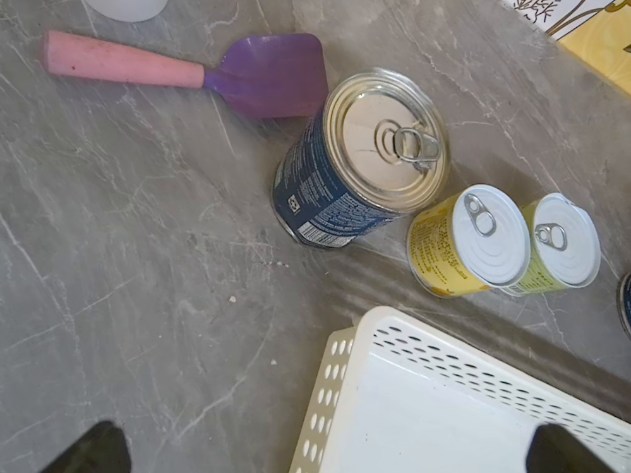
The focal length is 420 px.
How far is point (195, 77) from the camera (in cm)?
31.5
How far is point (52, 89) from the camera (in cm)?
28.9
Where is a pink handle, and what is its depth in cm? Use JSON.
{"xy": [75, 56], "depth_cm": 26.9}
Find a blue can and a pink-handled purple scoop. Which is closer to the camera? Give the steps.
Blue can: at (362, 169), depth ≈ 24.2 cm
Pink-handled purple scoop: at (269, 77), depth ≈ 34.3 cm
Comparison: 24.2 < 34.3
Closer to the camera: blue can
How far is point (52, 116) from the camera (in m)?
0.284
